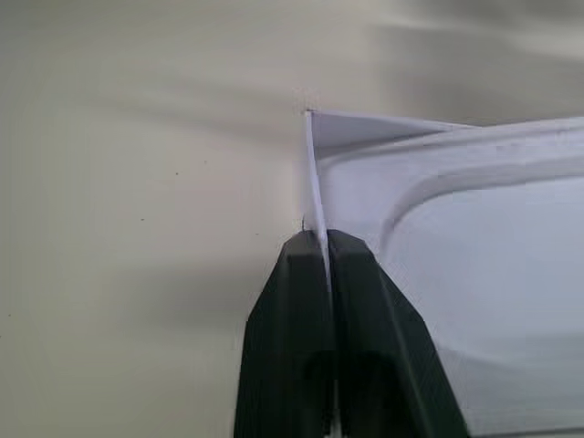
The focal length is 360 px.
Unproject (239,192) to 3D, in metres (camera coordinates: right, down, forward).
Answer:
(-0.016, -0.008, 0.119)

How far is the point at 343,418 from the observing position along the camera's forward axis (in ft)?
0.215

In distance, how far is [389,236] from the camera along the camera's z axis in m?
0.110

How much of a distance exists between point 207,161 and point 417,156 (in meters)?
0.071

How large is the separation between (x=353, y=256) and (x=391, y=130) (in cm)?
6.5

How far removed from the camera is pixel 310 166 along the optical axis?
11.6cm

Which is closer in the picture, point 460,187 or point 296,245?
point 296,245

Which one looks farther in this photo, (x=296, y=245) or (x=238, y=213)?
(x=238, y=213)

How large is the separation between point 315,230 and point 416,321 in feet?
0.105

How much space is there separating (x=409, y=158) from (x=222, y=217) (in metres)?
0.064

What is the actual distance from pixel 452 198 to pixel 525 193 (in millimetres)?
26

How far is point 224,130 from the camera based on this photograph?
0.129 meters

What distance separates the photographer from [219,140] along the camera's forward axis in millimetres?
127

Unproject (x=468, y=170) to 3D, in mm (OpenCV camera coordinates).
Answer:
(61, -16, 120)

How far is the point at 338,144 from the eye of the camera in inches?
4.77

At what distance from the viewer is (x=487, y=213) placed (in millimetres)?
115

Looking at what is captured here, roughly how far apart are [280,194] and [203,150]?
0.033m

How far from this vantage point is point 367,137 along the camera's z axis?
12.2 centimetres

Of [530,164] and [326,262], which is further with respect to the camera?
[530,164]

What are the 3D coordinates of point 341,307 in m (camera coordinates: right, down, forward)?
(0.010, 0.016, 0.066)

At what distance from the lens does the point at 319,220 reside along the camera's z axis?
0.354ft
